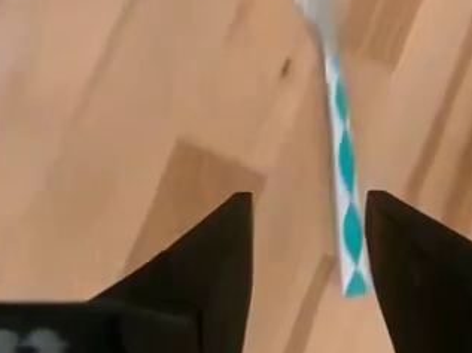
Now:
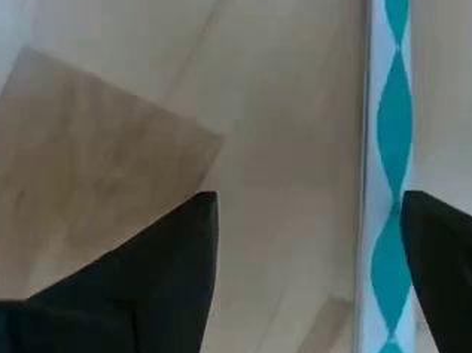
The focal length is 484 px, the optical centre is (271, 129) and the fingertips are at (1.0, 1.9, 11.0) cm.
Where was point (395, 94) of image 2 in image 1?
[345, 146]
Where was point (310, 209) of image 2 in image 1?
[308, 208]
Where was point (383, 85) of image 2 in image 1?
[339, 142]
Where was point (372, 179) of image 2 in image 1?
[338, 186]
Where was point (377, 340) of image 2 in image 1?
[349, 272]
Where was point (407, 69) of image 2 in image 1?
[349, 134]
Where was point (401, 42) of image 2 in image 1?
[345, 122]
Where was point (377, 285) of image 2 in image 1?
[346, 239]
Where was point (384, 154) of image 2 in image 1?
[343, 173]
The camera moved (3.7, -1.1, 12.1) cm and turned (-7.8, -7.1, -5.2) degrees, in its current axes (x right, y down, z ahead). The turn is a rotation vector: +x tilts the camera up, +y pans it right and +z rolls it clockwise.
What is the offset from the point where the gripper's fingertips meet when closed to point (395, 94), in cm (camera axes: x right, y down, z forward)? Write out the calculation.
Same point in image 1: (345, 146)
Lens distortion: small, but the parallax is too slight for a reliable depth
Estimated depth ≈ 11.1 cm
Right of the camera = (x − centre x) × depth ÷ focal length = (395 − 271) × 11.1 ÷ 484 = 2.8 cm
Down from the camera = (y − centre y) × depth ÷ focal length = (94 − 129) × 11.1 ÷ 484 = -0.8 cm
From the fingertips = (right, down, depth) − fingertips = (2.8, -0.8, 11.1) − (1.0, 1.9, 11.0) = (1.8, -2.7, 0.1) cm
Between the fingers? no
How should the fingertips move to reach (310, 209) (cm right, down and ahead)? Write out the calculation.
Same point in image 1: (308, 208)
Lens distortion: small
Without the rotation = (308, 208) rotated by (7.8, 7.1, 5.2) degrees = (364, 148)
Shift in y = 148 − 209 = -61 px
Pixels from centre = 148 − 129 = 19 px
Depth = (focal length × move down − pixels from centre × move ahead) ÷ shift = (484 × (-1.1) − 19 × 12.1) ÷ (-61) = (-532.4 − 229.9) ÷ (-61) = -762.3 ÷ (-61) = 12.5 cm
Right of the camera = (x − centre x) × depth ÷ focal length = (310 − 271) × 12.5 ÷ 484 = 1.0 cm
Down from the camera = (y − centre y) × depth ÷ focal length = (209 − 129) × 12.5 ÷ 484 = 2.1 cm
From the fingertips = (right, down, depth) − fingertips = (1.0, 2.1, 12.5) − (1.0, 1.9, 11.0) = (0.0, 0.2, 1.5) cm
Between the fingers? maybe
